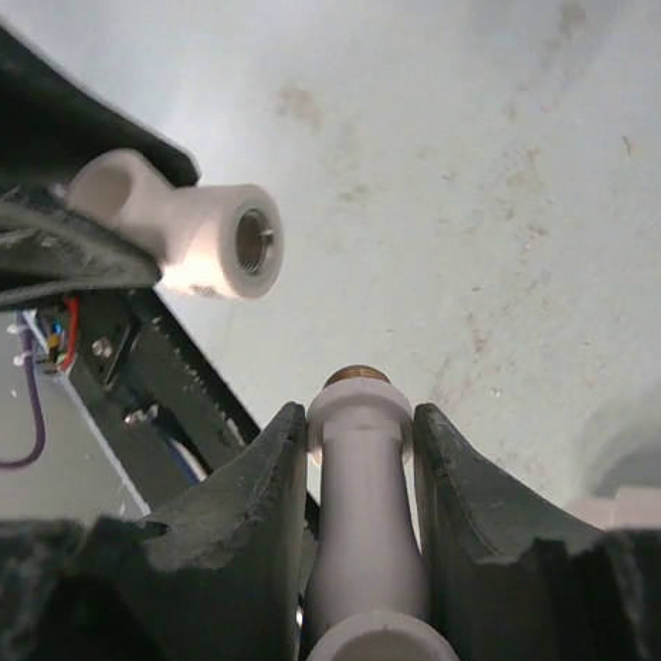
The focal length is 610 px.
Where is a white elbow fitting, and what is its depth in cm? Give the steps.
Position in the image: (206, 227)
Edges: (66, 194), (281, 258)
Apparent span = sqrt((281 - 66)^2 + (258 - 194)^2) = 224 px
Physical span: about 7.0 cm
Depth = focal length * physical span / apparent span = 610 * 7.0 / 224 = 19.1 cm
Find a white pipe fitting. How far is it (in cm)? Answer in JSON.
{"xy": [369, 631], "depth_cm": 7.4}
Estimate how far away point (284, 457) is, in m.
0.106
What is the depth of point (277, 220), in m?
0.207
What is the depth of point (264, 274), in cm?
20.4
